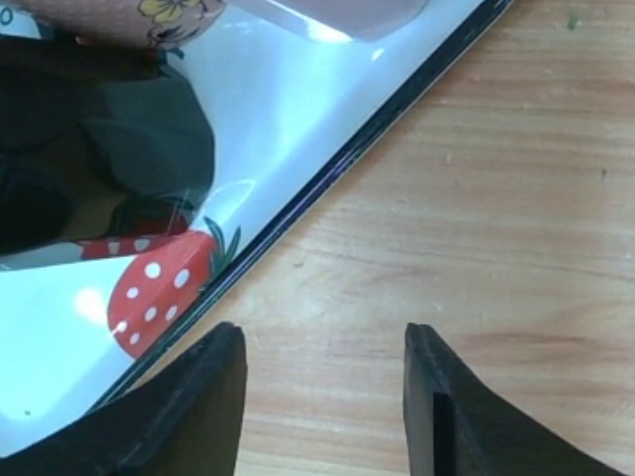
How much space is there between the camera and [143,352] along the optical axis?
13.07 inches

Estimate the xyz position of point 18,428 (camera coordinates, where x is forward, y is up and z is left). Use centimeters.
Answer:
(36.8, -9.0, 14.0)

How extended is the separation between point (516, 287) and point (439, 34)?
0.317ft

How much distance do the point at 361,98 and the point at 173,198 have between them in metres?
0.08

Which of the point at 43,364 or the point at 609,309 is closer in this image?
the point at 609,309

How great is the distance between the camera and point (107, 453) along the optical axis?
8.4 centimetres

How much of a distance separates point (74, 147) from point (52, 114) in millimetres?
12

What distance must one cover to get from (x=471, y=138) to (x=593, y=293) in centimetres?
7.2

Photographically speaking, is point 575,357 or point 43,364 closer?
point 575,357

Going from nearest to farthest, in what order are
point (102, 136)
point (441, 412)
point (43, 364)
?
point (441, 412), point (102, 136), point (43, 364)

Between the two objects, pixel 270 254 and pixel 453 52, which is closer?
pixel 453 52

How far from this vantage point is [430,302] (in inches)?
11.59

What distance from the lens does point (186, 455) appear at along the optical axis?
9.7 centimetres

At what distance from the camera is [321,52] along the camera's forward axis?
295 millimetres

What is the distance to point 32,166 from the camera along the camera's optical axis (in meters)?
0.23

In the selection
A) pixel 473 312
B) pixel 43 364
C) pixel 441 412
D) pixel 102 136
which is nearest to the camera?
pixel 441 412

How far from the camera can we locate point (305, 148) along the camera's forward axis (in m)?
0.30

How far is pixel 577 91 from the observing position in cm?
26.6

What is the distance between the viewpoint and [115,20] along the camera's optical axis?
0.27 metres

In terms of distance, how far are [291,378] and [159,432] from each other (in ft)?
0.76

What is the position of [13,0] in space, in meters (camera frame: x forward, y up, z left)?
(0.246, 0.075, 0.096)

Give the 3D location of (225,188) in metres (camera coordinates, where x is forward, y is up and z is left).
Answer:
(0.317, 0.021, 0.037)

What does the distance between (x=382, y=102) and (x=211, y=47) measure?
0.253ft
